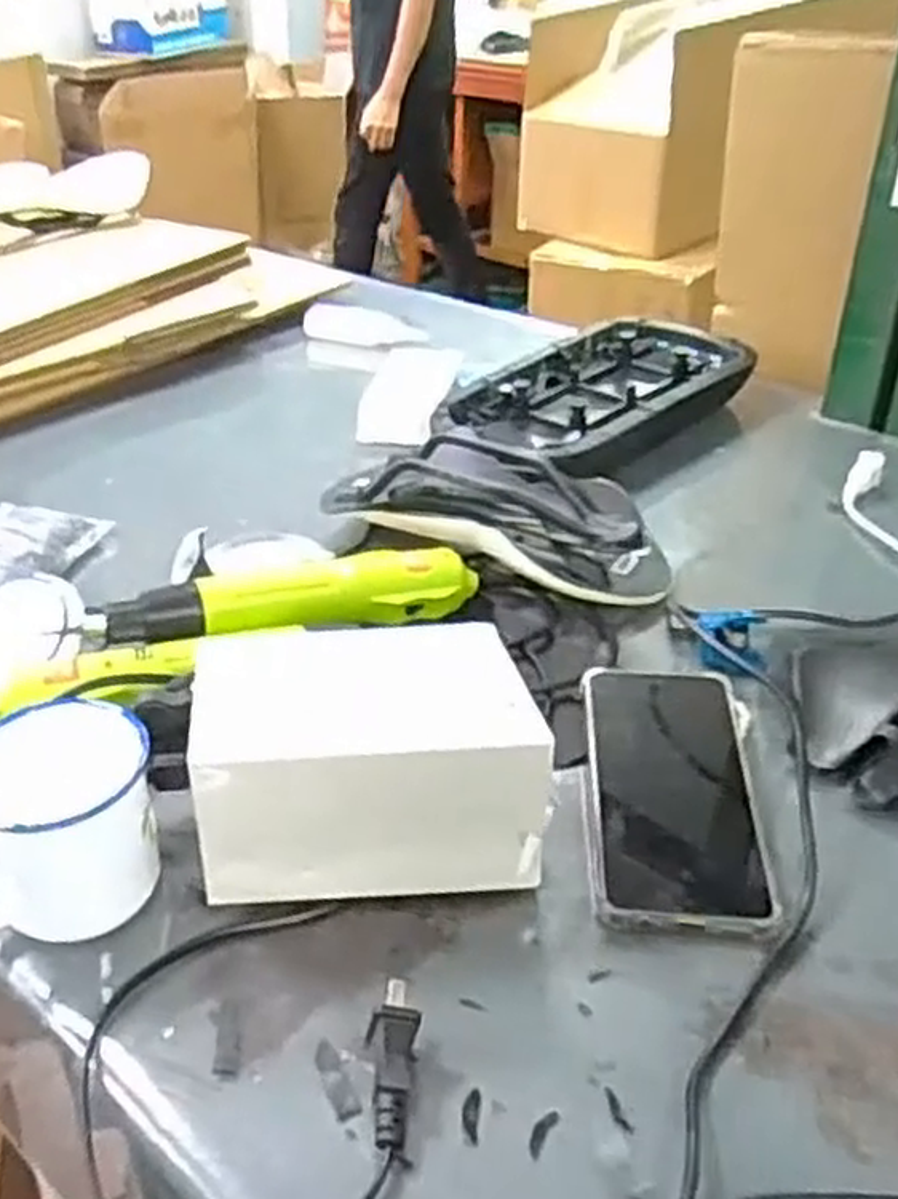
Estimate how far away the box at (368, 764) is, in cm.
54.2
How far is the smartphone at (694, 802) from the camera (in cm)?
56.8
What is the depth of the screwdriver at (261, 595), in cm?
68.7
